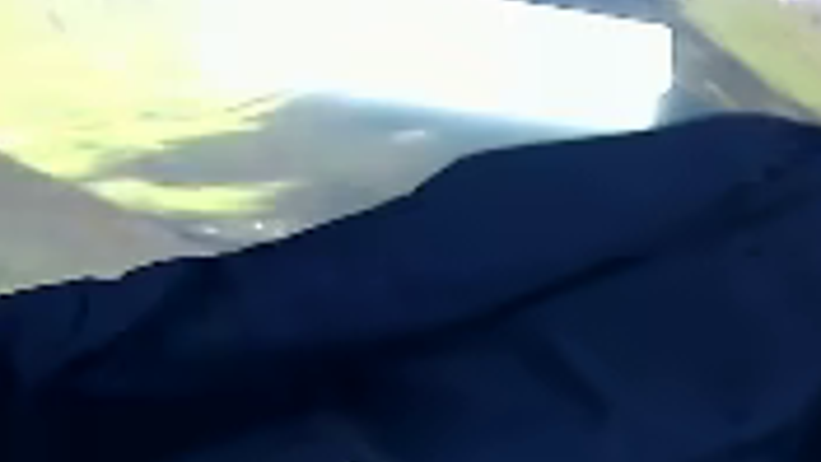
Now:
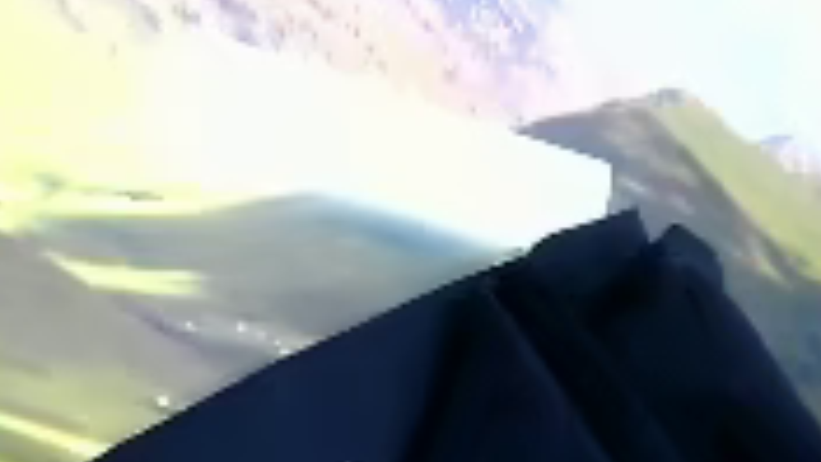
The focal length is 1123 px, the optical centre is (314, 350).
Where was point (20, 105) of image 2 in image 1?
[23, 46]
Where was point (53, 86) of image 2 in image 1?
[50, 25]
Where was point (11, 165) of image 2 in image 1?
[22, 104]
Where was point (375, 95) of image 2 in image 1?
out of view
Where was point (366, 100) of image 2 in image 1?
out of view
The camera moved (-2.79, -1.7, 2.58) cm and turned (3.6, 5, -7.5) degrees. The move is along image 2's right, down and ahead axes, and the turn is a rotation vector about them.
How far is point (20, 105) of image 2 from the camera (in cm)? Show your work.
Same point in image 1: (23, 46)
Lens distortion: small
Without the rotation = (23, 46) rotated by (-3.6, -5, 7.5) degrees = (-40, 72)
Disparity in x = -40 - 20 = -60 px
Pixels from centre = -40 - 314 = -354 px
Depth = (focal length * move right - pixels from centre * move ahead) / disparity = (1123 * (-2.79) - (-354) * 2.58) / (-60) = (-3133.17 - (-913.32)) / (-60) = -2219.85 / (-60) = 37.0 cm
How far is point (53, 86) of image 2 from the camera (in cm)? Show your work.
Same point in image 1: (50, 25)
Lens distortion: small
Without the rotation = (50, 25) rotated by (-3.6, -5, 7.5) degrees = (-9, 56)
Disparity in x = -9 - 53 = -62 px
Pixels from centre = -9 - 314 = -323 px
Depth = (focal length * move right - pixels from centre * move ahead) / disparity = (1123 * (-2.79) - (-323) * 2.58) / (-62) = (-3133.17 - (-833.34)) / (-62) = -2299.83 / (-62) = 37.1 cm
